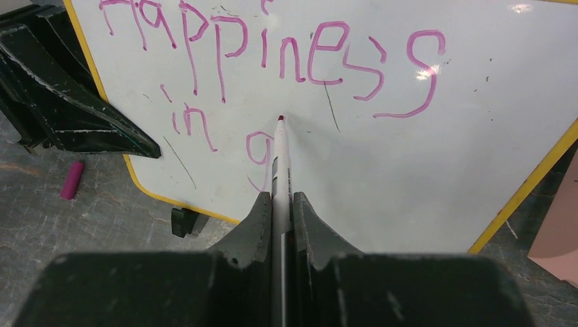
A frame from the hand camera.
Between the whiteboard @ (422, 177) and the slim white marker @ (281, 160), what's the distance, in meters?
~0.105 meters

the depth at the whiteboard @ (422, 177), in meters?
~0.198 meters

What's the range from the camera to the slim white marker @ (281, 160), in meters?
~0.153 meters

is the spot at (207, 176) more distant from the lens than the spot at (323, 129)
yes

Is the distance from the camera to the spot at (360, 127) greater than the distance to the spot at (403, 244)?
no

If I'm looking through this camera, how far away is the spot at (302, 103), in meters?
~0.192 meters

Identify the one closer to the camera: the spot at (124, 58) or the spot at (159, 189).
the spot at (124, 58)

